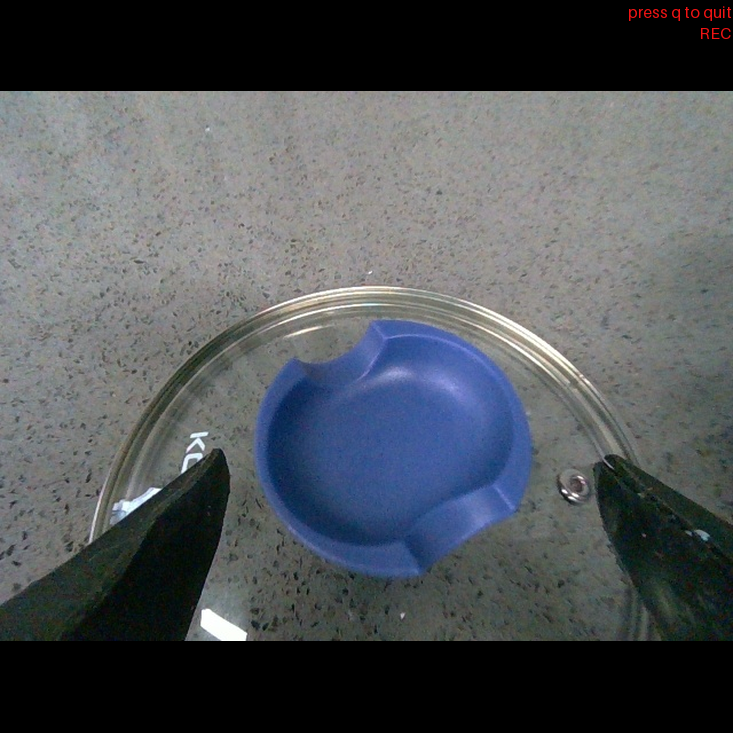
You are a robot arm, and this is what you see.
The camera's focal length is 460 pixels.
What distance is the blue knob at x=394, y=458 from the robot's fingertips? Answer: Around 0.4 cm
